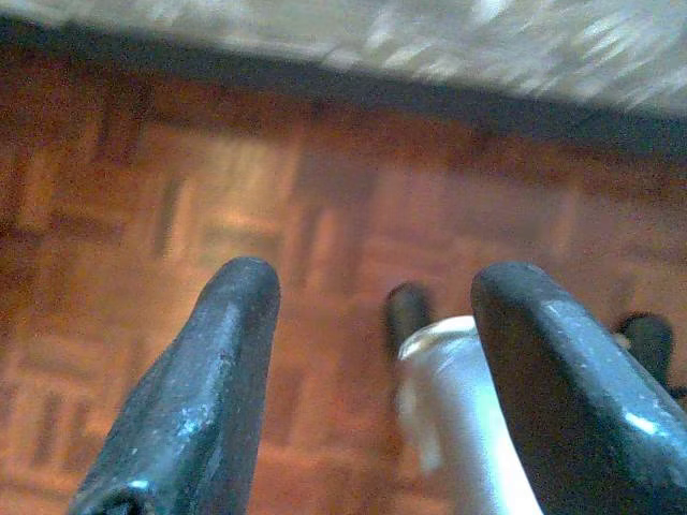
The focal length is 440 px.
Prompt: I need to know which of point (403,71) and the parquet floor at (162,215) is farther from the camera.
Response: The parquet floor at (162,215)

